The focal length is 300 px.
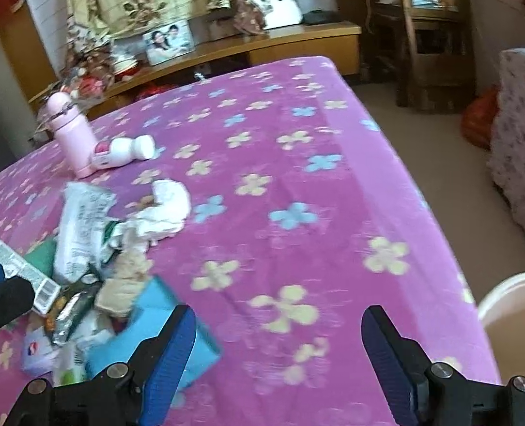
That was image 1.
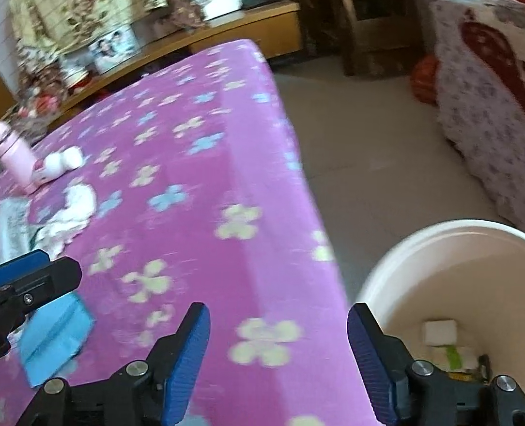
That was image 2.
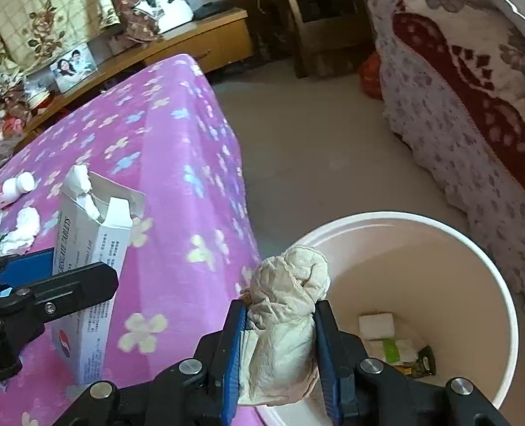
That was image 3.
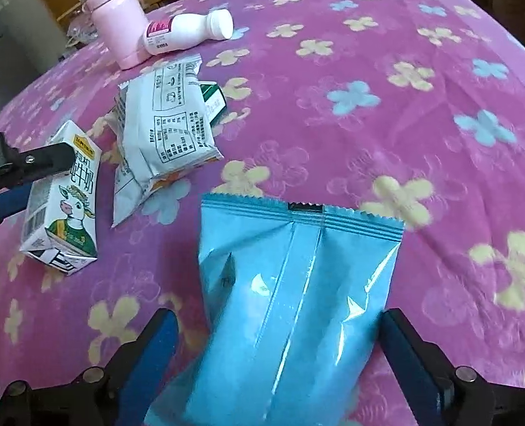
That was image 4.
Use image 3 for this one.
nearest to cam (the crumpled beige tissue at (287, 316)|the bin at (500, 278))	The crumpled beige tissue.
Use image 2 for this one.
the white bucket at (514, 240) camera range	0.242 meters.
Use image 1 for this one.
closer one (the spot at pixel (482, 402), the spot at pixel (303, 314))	The spot at pixel (482, 402).
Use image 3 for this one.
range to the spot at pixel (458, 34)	0.393 meters.
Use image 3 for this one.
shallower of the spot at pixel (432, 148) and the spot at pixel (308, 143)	The spot at pixel (432, 148).
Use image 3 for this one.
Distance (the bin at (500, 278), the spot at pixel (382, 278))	0.179 meters.
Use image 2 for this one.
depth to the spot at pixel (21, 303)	0.105 meters.
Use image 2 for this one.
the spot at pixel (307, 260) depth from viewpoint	0.207 meters.
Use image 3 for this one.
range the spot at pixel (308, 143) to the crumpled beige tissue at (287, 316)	0.985 meters.
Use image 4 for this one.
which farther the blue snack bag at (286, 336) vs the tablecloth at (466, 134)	The tablecloth.
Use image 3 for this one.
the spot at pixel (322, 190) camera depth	0.865 meters.
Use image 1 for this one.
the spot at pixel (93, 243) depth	0.277 meters.
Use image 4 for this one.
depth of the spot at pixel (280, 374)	0.087 meters.
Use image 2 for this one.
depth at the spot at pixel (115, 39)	1.287 meters.
